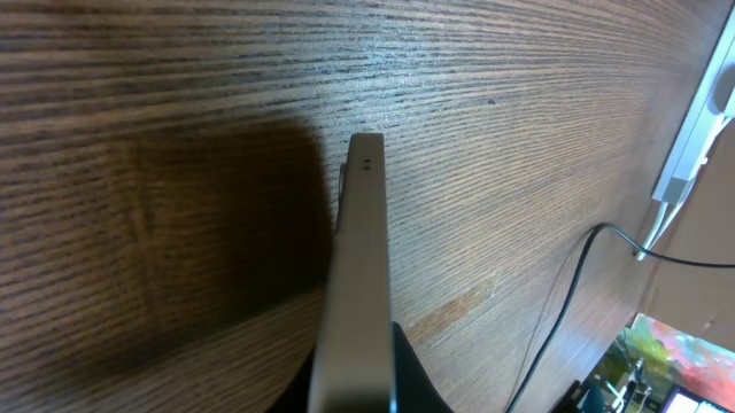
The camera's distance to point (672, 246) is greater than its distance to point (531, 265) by 53.4 cm.
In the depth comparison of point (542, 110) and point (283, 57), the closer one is point (283, 57).
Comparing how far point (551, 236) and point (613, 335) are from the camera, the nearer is point (551, 236).
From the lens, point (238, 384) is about 10.1 cm away.
